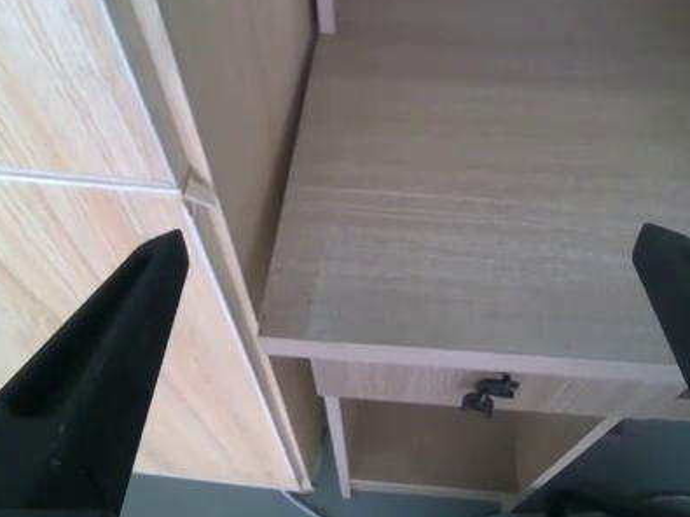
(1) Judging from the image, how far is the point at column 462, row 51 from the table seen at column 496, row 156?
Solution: ~0.133m.
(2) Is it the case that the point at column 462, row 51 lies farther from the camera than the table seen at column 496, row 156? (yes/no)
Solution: Yes.
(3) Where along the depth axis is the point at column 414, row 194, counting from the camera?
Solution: ~0.444m.
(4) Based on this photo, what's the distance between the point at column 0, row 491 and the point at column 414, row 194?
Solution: ~0.393m.
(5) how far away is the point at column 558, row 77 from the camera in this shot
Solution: ~0.520m.
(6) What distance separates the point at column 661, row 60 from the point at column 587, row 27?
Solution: ~0.075m.
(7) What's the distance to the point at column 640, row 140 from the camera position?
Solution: ~0.477m.
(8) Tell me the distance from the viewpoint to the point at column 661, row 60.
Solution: ~0.535m.
